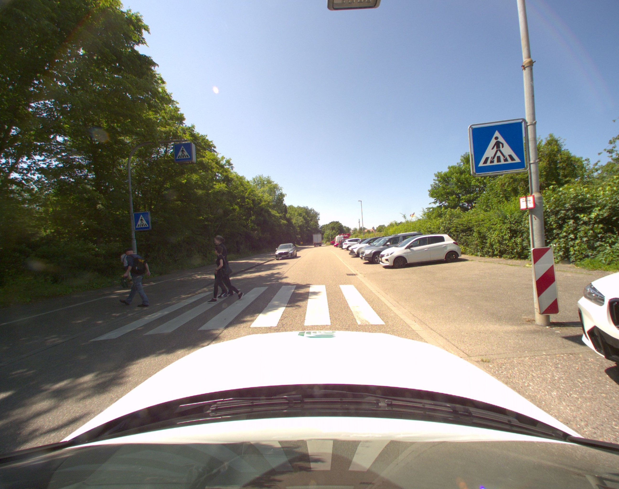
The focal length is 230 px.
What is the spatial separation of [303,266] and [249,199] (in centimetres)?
2819

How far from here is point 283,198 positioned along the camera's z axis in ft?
212

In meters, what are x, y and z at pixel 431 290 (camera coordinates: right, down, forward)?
(3.25, 1.30, 6.38)

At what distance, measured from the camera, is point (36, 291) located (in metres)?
8.02

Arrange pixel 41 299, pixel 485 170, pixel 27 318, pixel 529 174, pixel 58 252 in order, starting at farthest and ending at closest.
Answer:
pixel 529 174 > pixel 58 252 > pixel 41 299 > pixel 27 318 > pixel 485 170

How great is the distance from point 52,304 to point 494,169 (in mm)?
11675

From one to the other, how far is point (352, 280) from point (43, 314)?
9175mm

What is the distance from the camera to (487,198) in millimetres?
17112

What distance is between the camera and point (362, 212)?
139ft

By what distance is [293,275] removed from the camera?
432 inches

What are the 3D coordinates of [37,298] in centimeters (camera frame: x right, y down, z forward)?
(-912, 182, 765)

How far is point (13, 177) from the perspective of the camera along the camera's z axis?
6.82 meters

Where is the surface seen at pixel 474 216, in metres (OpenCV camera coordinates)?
(9.22, -1.48, 13.27)

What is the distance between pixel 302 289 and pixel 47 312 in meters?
6.91

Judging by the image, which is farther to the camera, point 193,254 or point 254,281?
point 193,254

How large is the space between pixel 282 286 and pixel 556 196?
10499 mm

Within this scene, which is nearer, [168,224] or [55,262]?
[55,262]

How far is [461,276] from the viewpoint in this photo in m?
7.71

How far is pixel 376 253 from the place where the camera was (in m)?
14.0

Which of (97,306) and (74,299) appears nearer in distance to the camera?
(97,306)

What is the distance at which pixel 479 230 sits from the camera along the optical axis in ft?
38.7

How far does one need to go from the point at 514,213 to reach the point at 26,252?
2172 cm

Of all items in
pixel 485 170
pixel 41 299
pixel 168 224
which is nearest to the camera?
pixel 485 170
